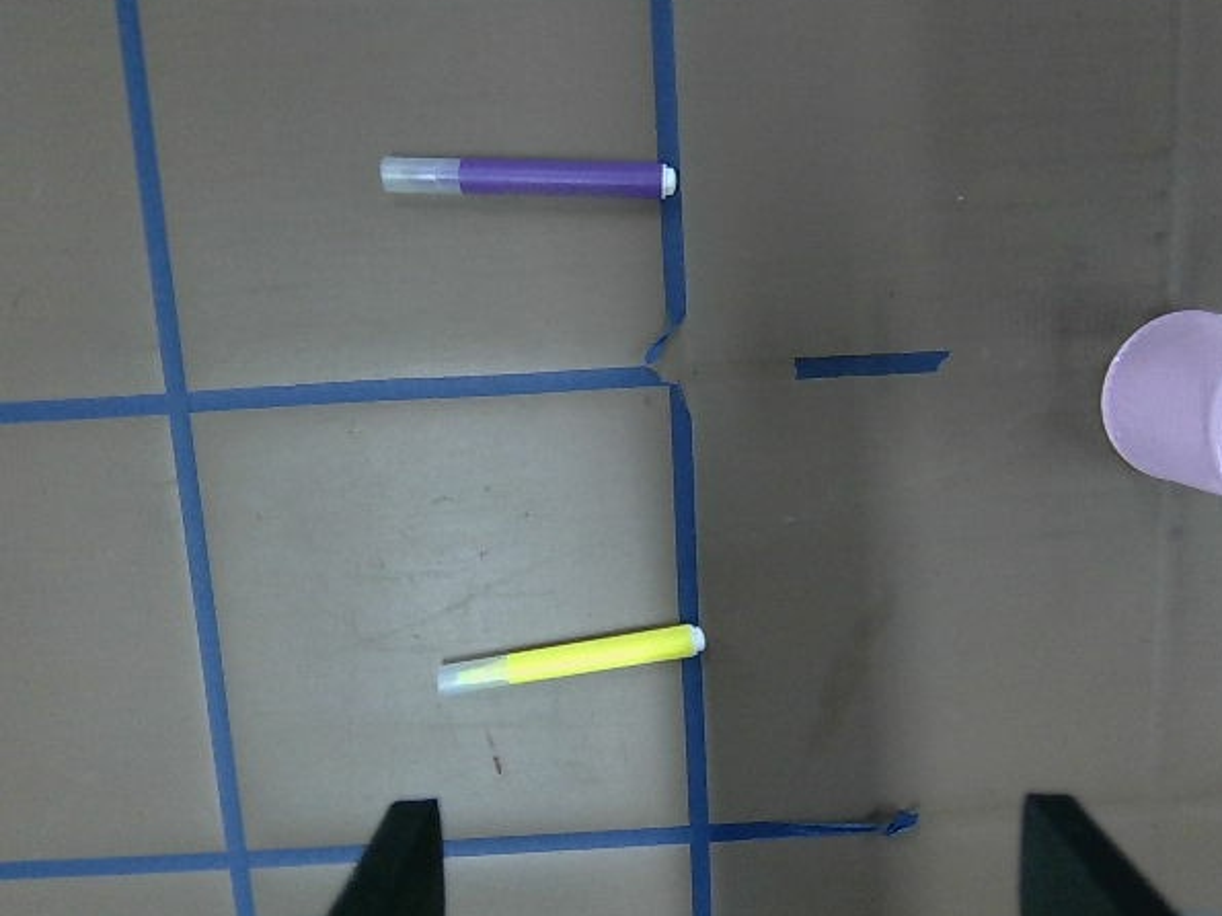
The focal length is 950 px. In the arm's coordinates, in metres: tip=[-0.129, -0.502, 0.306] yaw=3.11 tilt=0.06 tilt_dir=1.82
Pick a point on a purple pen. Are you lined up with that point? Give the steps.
Purple pen: pixel (417, 175)
Where the gripper would land: (678, 484)
Gap right in the picture ≈ -0.118 m
Gap up in the picture ≈ 0.145 m
Picture right, in the arm's axes = (cos(yaw), sin(yaw)) = (cos(3.11), sin(3.11)) = (-1.000, 0.032)
Picture up, in the arm's axes = (-sin(yaw), cos(yaw)) = (-0.032, -1.000)
Move = gap right × picture right + gap up × picture up = -0.118 × (-1.000, 0.032) + 0.145 × (-0.032, -1.000) = (0.113, -0.149) m
Goal = tip + move = (-0.129, -0.502) + (0.113, -0.149) = (-0.016, -0.651) m
Length of the move = √(0.113² + (-0.149)²) = 0.187 m
Lined up (within 0.02 m)? 0.187 ≥ 0.02, so no
